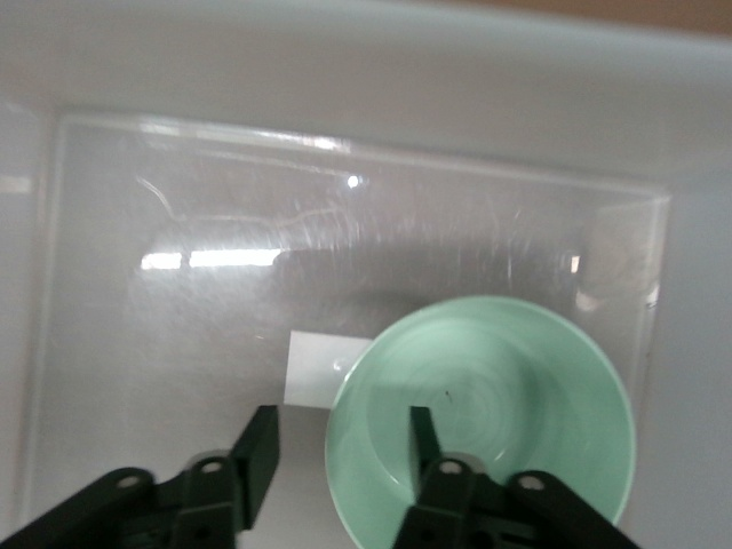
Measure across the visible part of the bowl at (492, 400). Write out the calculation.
Real span: about 12.0 cm
Opposite edges: (327, 433), (628, 400)
Span in the image = sqrt((628 - 327)^2 + (433 - 400)^2) = 303 px
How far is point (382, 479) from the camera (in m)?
0.21
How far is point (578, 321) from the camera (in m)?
0.22
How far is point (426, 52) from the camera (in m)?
0.13
